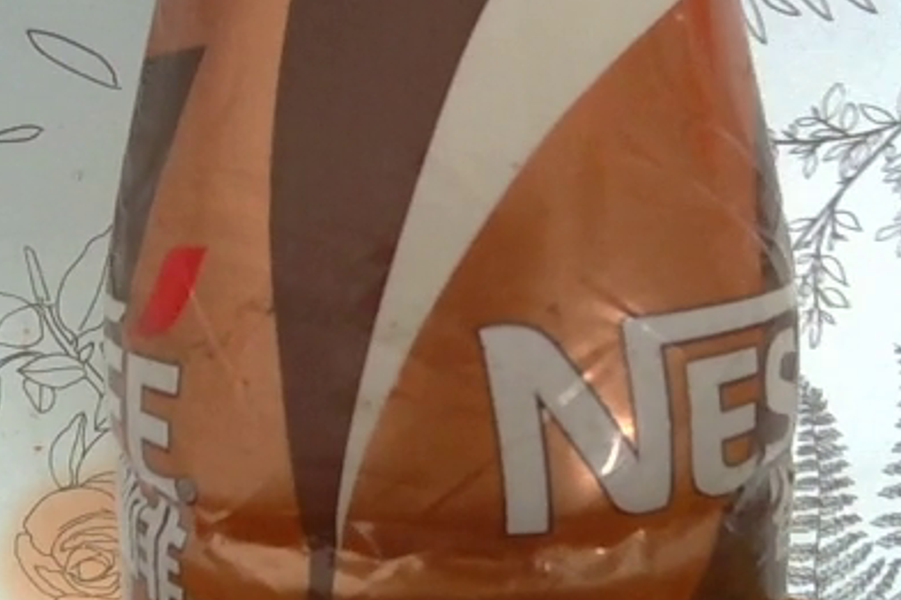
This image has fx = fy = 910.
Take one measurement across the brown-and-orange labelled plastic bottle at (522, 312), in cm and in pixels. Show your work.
Physical size ≈ 5.2 cm
Opposite edges: (122, 312), (796, 312)
Size in the image = 796 - 122 = 674 px
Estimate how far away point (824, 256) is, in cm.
14.0
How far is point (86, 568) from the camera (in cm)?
14.9
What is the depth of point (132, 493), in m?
0.068
